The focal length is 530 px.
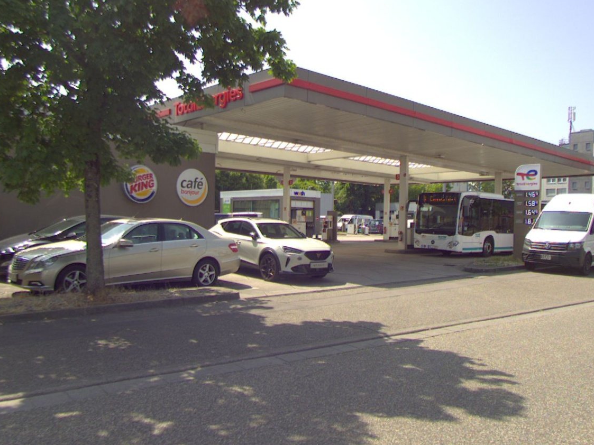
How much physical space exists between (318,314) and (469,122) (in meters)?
15.7

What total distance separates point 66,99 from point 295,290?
5.85m

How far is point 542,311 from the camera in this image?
399 inches

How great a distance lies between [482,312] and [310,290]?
3537 mm

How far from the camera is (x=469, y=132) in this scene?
21860 millimetres

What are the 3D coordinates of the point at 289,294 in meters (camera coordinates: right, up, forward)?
(-0.16, -1.43, 10.71)

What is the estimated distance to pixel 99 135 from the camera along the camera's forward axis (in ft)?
31.4

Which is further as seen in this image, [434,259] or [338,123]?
[434,259]

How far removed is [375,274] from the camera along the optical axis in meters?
15.0

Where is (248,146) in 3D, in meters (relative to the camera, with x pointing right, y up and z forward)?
(-2.66, 4.03, 29.01)

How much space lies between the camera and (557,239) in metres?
17.6

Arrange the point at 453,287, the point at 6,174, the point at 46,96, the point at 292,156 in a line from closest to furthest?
the point at 6,174 → the point at 46,96 → the point at 453,287 → the point at 292,156

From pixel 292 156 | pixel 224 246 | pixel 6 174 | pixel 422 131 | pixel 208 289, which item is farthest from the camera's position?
pixel 292 156

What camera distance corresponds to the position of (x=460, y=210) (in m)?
23.7

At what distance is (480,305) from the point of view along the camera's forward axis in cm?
1038

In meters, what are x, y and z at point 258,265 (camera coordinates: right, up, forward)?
(-0.98, -1.05, 13.47)

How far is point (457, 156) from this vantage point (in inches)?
1151

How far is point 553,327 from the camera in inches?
331

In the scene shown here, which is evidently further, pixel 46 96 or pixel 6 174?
pixel 46 96

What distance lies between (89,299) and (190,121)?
41.1 ft

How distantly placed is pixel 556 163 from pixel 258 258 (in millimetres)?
25444

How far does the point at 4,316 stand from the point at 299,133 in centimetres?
1565

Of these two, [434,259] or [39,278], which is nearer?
[39,278]
